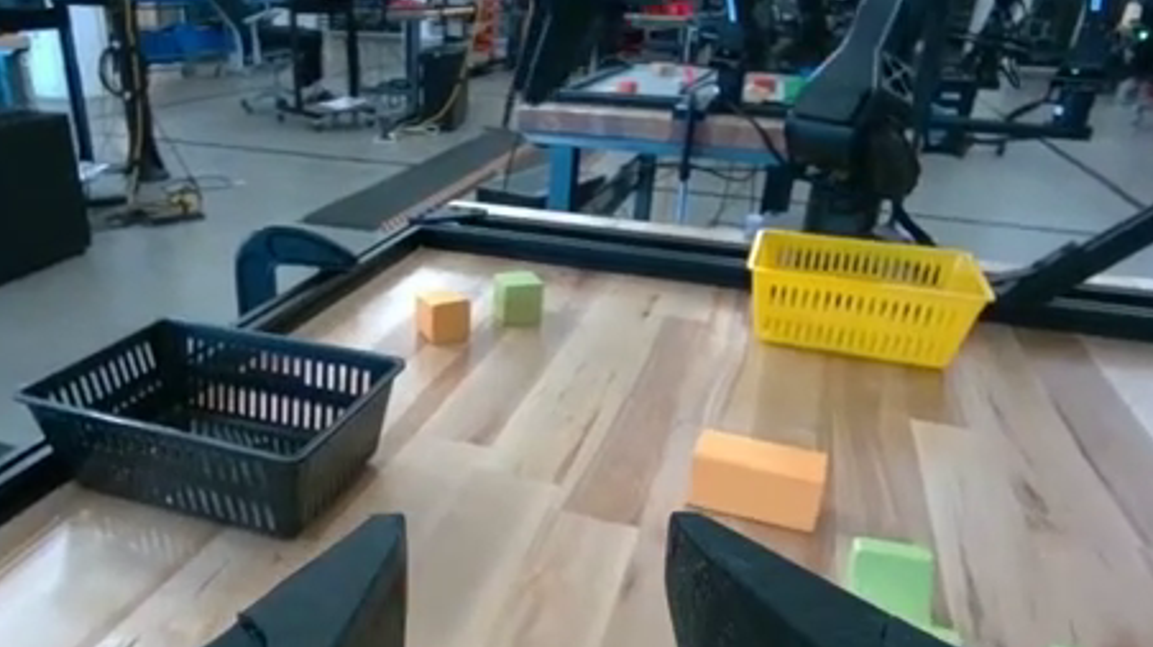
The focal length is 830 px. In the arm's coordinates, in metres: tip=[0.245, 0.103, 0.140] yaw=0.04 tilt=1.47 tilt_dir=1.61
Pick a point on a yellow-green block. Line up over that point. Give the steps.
Yellow-green block: at (890, 566)
Where the gripper would land: below the picture
Gap right in the picture ≈ 0.155 m
Gap up in the picture ≈ 0.178 m
Picture right, in the arm's axes = (cos(yaw), sin(yaw)) = (cos(0.04), sin(0.04)) = (0.999, 0.040)
Picture up, in the arm's axes = (-sin(yaw), cos(yaw)) = (-0.040, 0.999)
Move = gap right × picture right + gap up × picture up = 0.155 × (0.999, 0.040) + 0.178 × (-0.040, 0.999) = (0.148, 0.184) m
Target = tip + move = (0.245, 0.103) + (0.148, 0.184) = (0.393, 0.287) m
Distance to move = √(0.148² + 0.184²) = 0.236 m
Lined up before moving (within 0.02 m)? 0.236 ≥ 0.02, so no
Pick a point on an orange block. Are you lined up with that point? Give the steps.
Orange block: at (755, 479)
Where the gripper would land: below the picture
Gap right in the picture ≈ 0.123 m
Gap up in the picture ≈ 0.248 m
Picture right, in the arm's axes = (cos(yaw), sin(yaw)) = (cos(0.04), sin(0.04)) = (0.999, 0.040)
Picture up, in the arm's axes = (-sin(yaw), cos(yaw)) = (-0.040, 0.999)
Move = gap right × picture right + gap up × picture up = 0.123 × (0.999, 0.040) + 0.248 × (-0.040, 0.999) = (0.113, 0.253) m
Target = tip + move = (0.245, 0.103) + (0.113, 0.253) = (0.358, 0.356) m
Distance to move = √(0.113² + 0.253²) = 0.277 m
Lined up (within 0.02 m)? 0.277 ≥ 0.02, so no
